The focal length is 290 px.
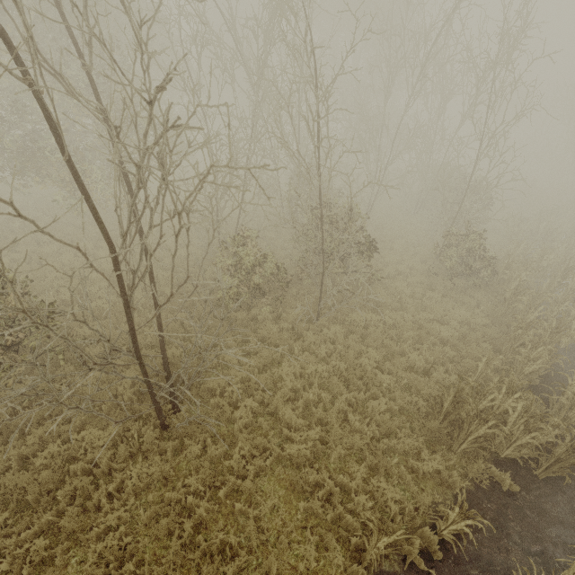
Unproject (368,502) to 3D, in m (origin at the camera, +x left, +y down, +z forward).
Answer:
(-1.58, 4.17, 5.58)

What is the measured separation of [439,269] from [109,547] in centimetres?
1495

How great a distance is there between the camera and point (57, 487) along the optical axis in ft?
18.6

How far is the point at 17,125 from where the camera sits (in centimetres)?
1423

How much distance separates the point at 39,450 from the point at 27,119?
1409cm

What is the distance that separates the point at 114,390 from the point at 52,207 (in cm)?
1473

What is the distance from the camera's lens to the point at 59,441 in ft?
19.7

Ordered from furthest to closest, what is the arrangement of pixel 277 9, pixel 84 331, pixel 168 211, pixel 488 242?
1. pixel 488 242
2. pixel 277 9
3. pixel 84 331
4. pixel 168 211

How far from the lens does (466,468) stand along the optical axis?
6633 mm

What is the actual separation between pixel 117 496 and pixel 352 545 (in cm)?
450

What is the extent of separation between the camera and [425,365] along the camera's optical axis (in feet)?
29.1

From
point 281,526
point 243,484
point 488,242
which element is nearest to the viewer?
point 281,526

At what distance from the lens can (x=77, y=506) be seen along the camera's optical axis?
546 centimetres

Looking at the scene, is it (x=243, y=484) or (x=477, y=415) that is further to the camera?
(x=477, y=415)

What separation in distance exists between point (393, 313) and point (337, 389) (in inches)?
176

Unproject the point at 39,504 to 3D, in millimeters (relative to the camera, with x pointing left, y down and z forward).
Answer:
(4469, 3918, 5191)

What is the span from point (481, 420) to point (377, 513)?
2.98 m

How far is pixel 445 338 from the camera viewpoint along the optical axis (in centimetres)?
993

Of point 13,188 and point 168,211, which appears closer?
point 168,211

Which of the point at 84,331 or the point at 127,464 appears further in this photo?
the point at 84,331

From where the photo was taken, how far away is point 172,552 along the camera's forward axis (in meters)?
4.65

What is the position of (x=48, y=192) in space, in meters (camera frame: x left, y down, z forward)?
(15.51, -6.14, 18.62)

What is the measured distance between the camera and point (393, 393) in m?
8.24
